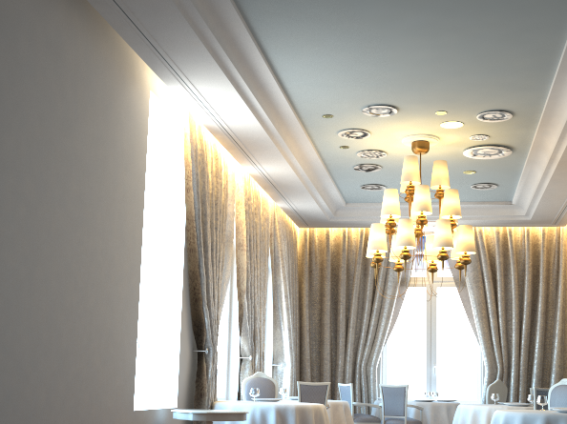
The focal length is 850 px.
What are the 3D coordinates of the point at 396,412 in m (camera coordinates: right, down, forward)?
(1.77, 3.13, 13.03)

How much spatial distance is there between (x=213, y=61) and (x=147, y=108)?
1.11 m

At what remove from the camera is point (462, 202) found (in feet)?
48.6

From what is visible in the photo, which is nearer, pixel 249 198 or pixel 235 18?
pixel 235 18

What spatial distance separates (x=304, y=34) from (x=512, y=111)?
10.4 ft

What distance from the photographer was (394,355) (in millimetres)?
22230

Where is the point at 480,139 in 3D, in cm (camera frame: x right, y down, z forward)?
(258, -95, 1112)

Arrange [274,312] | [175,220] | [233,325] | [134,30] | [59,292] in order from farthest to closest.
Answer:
[274,312]
[233,325]
[175,220]
[134,30]
[59,292]

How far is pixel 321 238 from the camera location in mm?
16381

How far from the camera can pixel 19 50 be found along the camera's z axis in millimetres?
6266

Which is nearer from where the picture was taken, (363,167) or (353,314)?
(363,167)

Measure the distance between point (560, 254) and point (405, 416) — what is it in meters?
4.62

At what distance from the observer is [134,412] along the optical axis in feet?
27.2

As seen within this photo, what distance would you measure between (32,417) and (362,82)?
498 centimetres

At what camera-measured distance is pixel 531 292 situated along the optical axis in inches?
600

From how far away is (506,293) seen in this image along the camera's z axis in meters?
15.4

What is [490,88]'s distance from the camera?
9.27m

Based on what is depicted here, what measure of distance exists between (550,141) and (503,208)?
413 cm

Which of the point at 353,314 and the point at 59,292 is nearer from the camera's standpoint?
the point at 59,292

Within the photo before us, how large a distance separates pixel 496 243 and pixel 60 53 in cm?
1054

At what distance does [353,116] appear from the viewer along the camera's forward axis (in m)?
10.4

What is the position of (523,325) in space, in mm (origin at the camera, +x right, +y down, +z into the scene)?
(4347, 2053, 15113)

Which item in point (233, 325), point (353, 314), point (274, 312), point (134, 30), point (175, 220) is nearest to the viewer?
point (134, 30)
